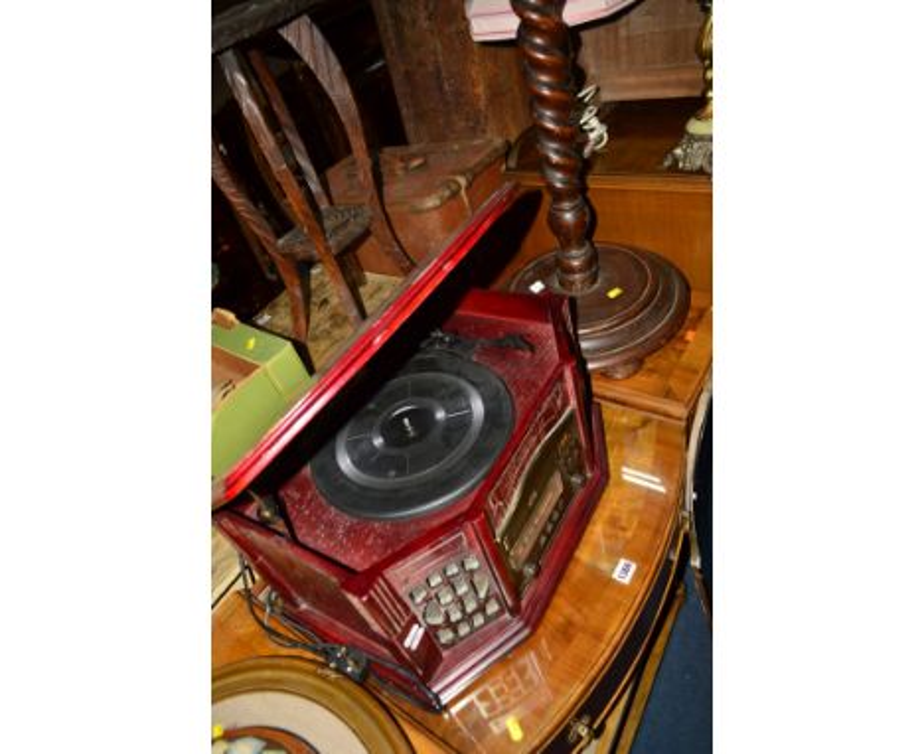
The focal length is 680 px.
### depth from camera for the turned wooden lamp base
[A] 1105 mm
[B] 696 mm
[A]

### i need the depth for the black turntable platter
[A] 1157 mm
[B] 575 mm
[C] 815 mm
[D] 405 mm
[C]

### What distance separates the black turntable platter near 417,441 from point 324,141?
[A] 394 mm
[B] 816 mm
[B]

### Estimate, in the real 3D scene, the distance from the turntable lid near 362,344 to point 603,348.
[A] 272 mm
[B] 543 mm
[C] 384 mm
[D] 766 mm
[B]

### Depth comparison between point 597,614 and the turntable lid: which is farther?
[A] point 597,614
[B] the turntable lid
[A]

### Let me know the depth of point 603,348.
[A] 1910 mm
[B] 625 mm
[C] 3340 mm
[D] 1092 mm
[D]

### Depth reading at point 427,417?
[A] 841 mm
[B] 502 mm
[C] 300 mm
[A]

